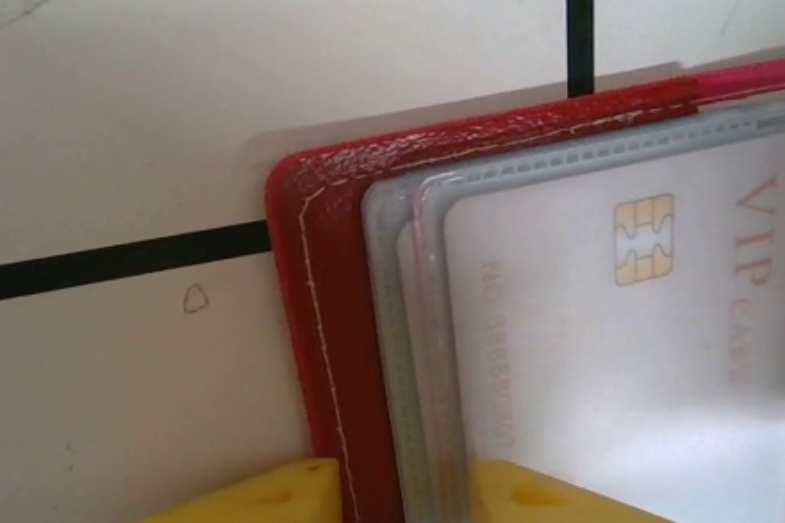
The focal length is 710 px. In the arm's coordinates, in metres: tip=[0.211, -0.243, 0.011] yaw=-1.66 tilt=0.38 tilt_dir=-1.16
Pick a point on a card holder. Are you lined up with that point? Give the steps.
Card holder: at (330, 340)
Spot straight below the gripper: (403, 491)
Gap right in the picture ≈ -0.008 m
Gap up in the picture ≈ 0.022 m
Picture right, in the arm's axes = (cos(yaw), sin(yaw)) = (cos(-1.66), sin(-1.66)) = (-0.089, -0.996)
Picture up, in the arm's axes = (-sin(yaw), cos(yaw)) = (0.996, -0.089)
Move = gap right · picture right + gap up · picture up = -0.008 · (-0.089, -0.996) + 0.022 · (0.996, -0.089) = (0.023, 0.006) m
Target = tip + move = (0.211, -0.243) + (0.023, 0.006) = (0.234, -0.237) m
Distance to move = √(0.023² + 0.006²) = 0.024 m
Lined up (within 0.02 m)? 0.024 ≥ 0.02, so no
